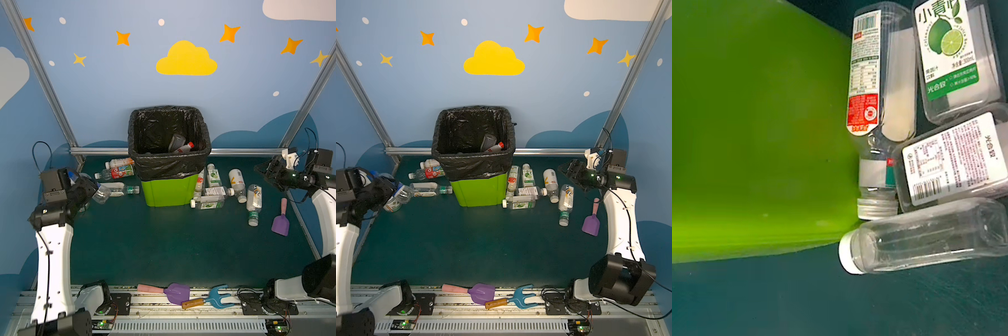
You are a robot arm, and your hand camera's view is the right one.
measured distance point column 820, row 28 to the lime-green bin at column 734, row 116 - 0.180 m
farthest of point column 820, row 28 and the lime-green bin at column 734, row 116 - Point column 820, row 28
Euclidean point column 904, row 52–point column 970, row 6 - 0.079 m
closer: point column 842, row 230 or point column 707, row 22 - Point column 707, row 22
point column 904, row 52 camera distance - 0.429 m
